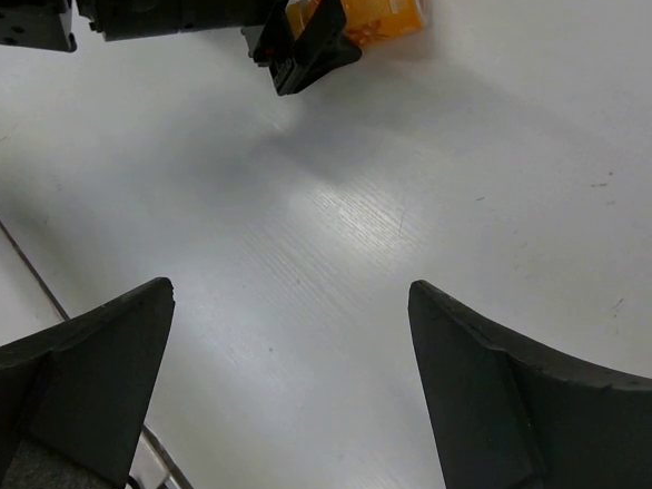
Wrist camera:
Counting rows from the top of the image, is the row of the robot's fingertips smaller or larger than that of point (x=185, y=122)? Larger.
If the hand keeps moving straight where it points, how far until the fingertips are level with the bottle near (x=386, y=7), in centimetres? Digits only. 26.4
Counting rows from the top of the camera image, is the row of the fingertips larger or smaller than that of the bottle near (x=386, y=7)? Larger.
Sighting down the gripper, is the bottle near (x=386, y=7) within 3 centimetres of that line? Nope.
